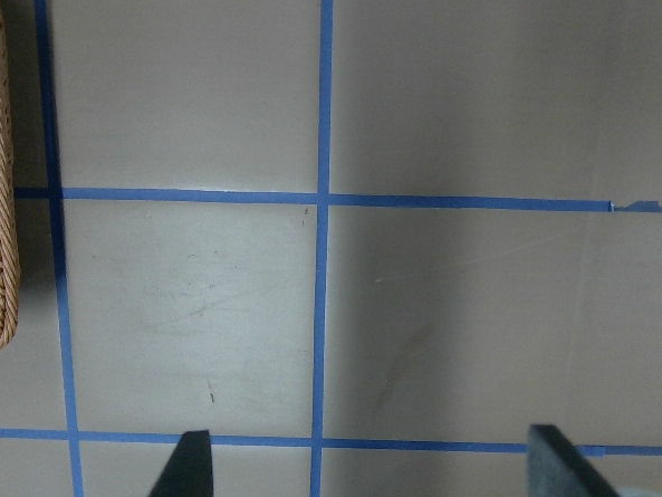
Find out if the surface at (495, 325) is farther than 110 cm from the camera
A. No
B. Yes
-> A
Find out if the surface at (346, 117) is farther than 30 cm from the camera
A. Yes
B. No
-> A
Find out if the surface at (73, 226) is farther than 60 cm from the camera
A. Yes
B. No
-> B
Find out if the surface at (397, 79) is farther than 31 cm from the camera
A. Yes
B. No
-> A
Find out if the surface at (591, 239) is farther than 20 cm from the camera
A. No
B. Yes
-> B
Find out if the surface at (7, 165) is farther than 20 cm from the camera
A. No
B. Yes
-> B
